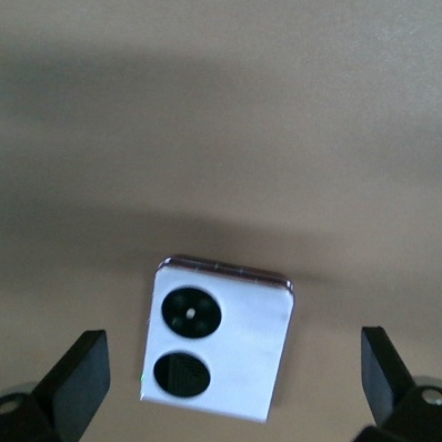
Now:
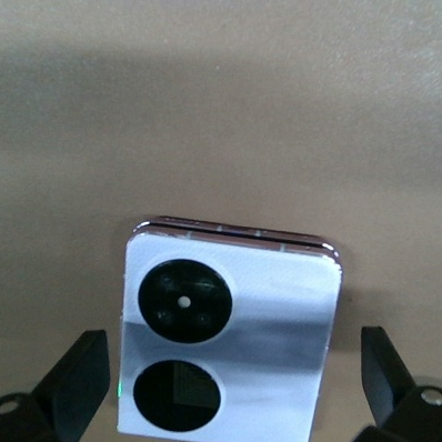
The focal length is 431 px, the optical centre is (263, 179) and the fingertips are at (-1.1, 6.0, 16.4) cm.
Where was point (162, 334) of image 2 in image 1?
[175, 333]
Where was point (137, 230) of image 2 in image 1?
[162, 264]
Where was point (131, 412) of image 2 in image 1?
[151, 383]
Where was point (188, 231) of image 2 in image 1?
[196, 267]
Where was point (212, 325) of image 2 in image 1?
[207, 329]
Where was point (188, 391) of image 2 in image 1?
[190, 371]
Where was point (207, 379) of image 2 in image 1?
[202, 363]
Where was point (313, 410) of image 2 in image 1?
[272, 388]
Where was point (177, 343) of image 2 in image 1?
[184, 339]
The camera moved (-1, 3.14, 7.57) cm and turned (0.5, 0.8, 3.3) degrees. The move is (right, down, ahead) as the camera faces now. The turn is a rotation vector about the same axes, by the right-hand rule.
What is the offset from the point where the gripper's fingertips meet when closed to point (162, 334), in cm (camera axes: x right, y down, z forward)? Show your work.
In image 1: (175, 333)
Lens distortion: small, but there's too little parallax to triangulate reliably
Depth ≈ 14.6 cm
Right of the camera = (x − centre x) × depth ÷ focal length = (162 − 263) × 14.6 ÷ 431 = -3.4 cm
Down from the camera = (y − centre y) × depth ÷ focal length = (334 − 179) × 14.6 ÷ 431 = 5.3 cm
From the fingertips = (right, down, depth) − fingertips = (-3.4, 5.3, 14.6) − (-1.1, 6.0, 16.4) = (-2.3, -0.7, -1.8) cm
Between the fingers? maybe
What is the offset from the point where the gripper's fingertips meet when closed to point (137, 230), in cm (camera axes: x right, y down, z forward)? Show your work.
In image 1: (162, 264)
Lens distortion: small
Without the rotation = (162, 264) rotated by (-0.5, -0.8, -3.3) degrees = (161, 274)
Shift in y = 274 − 230 = 44 px
Pixels from centre = 274 − 179 = 95 px
Depth = (focal length × move down − pixels from centre × move ahead) ÷ shift = (431 × 3.14 − 95 × 7.57) ÷ 44 = (1353.34 − 719.15) ÷ 44 = 634.19 ÷ 44 = 14.4 cm
Right of the camera = (x − centre x) × depth ÷ focal length = (137 − 263) × 14.4 ÷ 431 = -4.2 cm
Down from the camera = (y − centre y) × depth ÷ focal length = (230 − 179) × 14.4 ÷ 431 = 1.7 cm
From the fingertips = (right, down, depth) − fingertips = (-4.2, 1.7, 14.4) − (-1.1, 6.0, 16.4) = (-3.1, -4.3, -2.0) cm
Between the fingers? no
